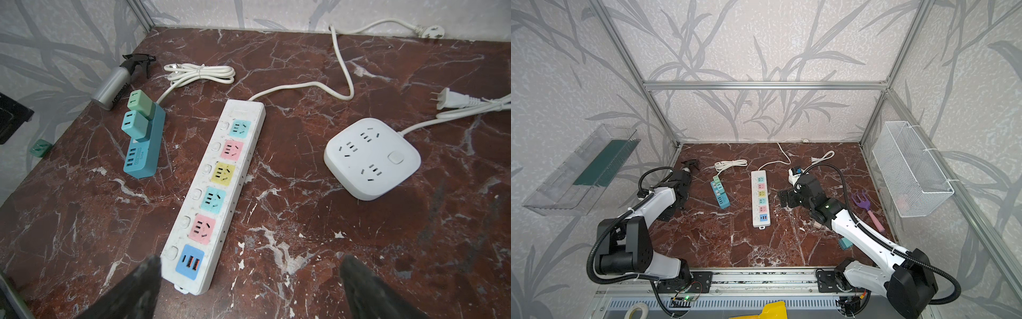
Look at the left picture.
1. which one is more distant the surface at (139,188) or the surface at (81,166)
The surface at (81,166)
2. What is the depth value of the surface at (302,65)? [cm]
39.5 centimeters
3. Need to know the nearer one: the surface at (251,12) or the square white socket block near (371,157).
The square white socket block near (371,157)
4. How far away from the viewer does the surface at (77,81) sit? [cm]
55.8 centimeters
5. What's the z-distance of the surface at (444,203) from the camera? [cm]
23.7 centimeters
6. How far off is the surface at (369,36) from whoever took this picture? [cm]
38.4 centimeters
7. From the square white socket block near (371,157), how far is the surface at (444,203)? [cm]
10.3 centimeters
